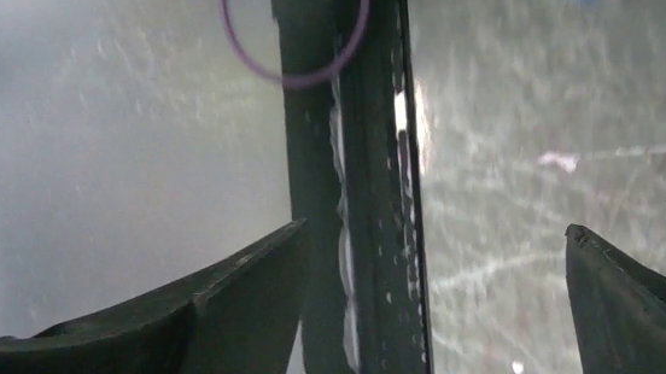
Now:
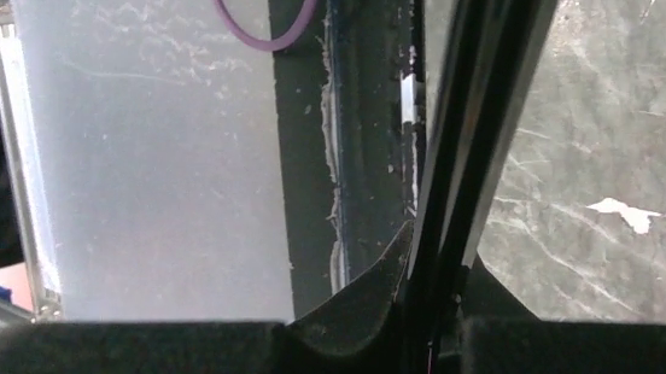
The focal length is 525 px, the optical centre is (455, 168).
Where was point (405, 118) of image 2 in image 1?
[399, 127]
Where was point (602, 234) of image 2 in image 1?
[547, 178]
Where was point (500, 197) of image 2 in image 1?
[476, 167]
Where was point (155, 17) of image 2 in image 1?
[158, 75]
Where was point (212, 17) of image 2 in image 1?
[224, 69]
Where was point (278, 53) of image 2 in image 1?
[288, 92]
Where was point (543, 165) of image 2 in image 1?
[503, 140]
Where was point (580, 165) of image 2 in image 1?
[528, 136]
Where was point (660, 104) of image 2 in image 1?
[570, 91]
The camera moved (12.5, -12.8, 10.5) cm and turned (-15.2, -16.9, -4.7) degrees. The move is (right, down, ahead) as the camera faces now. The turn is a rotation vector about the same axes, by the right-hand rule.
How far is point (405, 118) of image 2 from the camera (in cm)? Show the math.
Same point in image 1: (399, 127)
Lens distortion: small
Corrected for the turn = (399, 127) rotated by (15.2, 16.9, 4.7) degrees = (567, -20)
Parallax in x = 567 − 405 = 162 px
Pixels from centre = 567 − 455 = 112 px
Depth = (focal length × move right − pixels from centre × move ahead) ÷ parallax = (525 × 12.5 − 112 × 10.5) ÷ 162 = (6562.5 − 1176) ÷ 162 = 5386.5 ÷ 162 = 33.2 cm
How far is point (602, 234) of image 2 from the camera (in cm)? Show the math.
Same point in image 1: (547, 178)
Lens distortion: small
Corrected for the turn = (547, 178) rotated by (15.2, 16.9, 4.7) degrees = (732, 44)
Parallax in y = 44 − 234 = -190 px
Pixels from centre = 44 − 168 = -124 px
Depth = (focal length × move down − pixels from centre × move ahead) ÷ parallax = (525 × (-12.8) − (-124) × 10.5) ÷ (-190) = (-6720 − (-1302)) ÷ (-190) = -5418 ÷ (-190) = 28.5 cm
